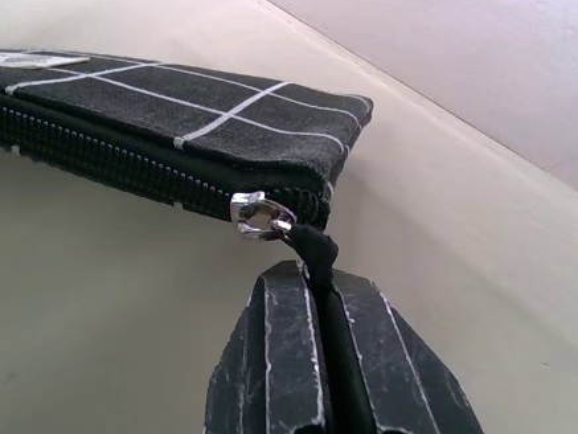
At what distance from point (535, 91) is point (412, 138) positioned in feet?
0.211

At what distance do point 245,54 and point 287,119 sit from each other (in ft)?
0.412

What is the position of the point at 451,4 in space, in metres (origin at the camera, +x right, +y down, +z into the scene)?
(0.082, -0.107, 0.265)

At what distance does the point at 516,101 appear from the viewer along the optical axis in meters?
0.226

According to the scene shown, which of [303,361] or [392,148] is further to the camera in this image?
[392,148]

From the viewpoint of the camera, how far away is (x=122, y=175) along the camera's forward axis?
0.318 feet

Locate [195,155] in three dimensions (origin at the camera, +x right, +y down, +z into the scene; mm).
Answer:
(-17, -11, 96)

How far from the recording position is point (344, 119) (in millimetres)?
142

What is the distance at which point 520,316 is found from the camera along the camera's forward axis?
0.530ft

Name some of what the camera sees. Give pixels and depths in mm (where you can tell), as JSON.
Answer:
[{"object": "black zipper pull cord", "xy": [314, 253]}, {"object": "silver slider", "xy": [261, 213], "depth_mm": 89}]

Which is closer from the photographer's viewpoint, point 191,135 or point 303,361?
point 303,361

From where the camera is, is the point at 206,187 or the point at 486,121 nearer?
the point at 206,187

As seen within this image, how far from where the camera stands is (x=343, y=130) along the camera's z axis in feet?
0.434

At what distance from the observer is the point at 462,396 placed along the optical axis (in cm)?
6.3

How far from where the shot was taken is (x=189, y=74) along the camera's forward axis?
147 mm

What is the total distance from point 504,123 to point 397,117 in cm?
4.4

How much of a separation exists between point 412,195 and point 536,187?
0.156 feet

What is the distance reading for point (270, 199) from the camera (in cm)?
9.1
